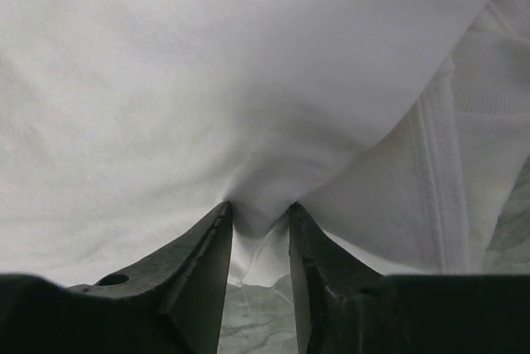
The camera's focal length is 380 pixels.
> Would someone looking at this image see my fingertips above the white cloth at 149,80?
no
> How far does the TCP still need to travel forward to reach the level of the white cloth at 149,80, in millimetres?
13 mm
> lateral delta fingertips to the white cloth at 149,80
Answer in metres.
0.033 m to the left
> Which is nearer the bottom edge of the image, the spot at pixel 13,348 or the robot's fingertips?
the spot at pixel 13,348
